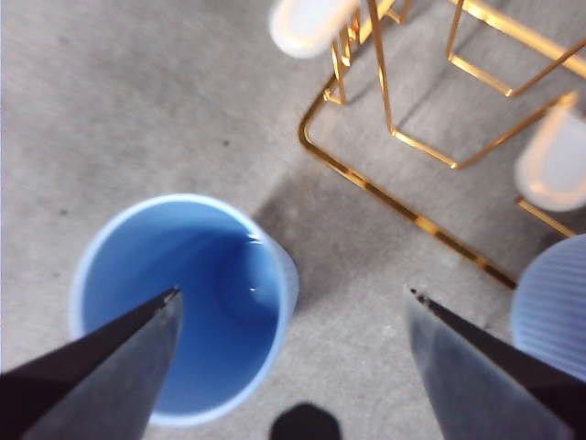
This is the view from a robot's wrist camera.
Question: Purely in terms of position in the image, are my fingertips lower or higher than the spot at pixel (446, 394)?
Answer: higher

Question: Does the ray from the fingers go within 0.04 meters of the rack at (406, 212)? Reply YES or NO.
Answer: NO

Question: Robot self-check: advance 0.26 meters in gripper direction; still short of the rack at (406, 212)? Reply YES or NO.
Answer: NO

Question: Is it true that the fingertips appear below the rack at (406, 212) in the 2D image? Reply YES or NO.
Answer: YES

